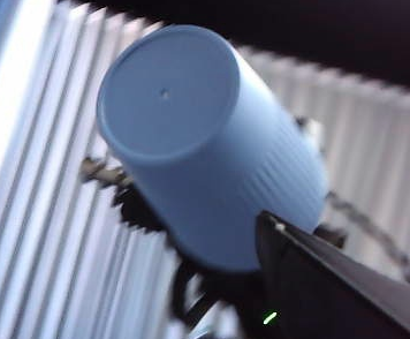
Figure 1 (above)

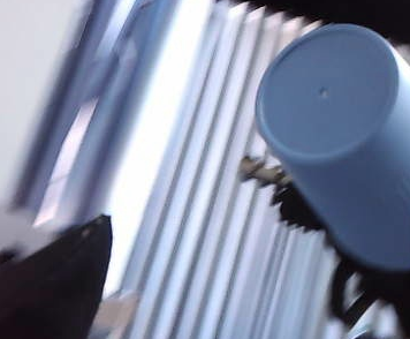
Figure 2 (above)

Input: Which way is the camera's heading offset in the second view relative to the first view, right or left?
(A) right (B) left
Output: B
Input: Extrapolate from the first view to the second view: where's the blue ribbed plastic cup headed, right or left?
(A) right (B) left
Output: A
